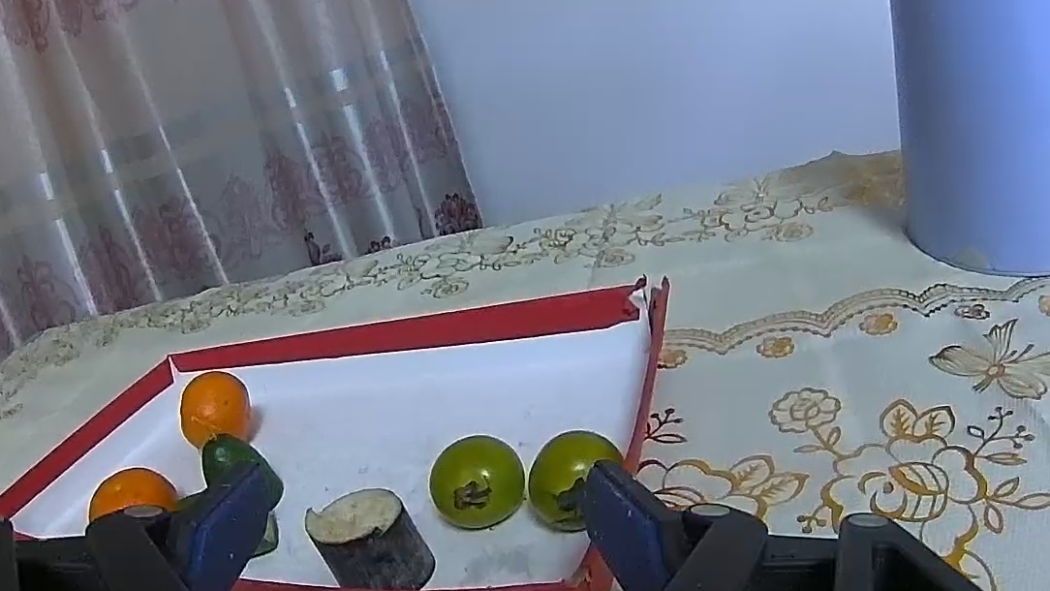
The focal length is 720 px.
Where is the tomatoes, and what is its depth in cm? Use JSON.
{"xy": [476, 482], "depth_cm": 24.5}
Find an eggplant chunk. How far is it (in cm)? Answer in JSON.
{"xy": [372, 543], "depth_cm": 22.4}
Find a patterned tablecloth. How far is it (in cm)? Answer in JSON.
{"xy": [919, 431], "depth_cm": 21.7}
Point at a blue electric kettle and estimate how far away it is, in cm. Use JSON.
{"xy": [1016, 63], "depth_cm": 24.5}
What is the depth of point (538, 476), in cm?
23.8
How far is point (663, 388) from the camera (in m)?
0.309
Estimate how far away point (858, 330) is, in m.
0.292
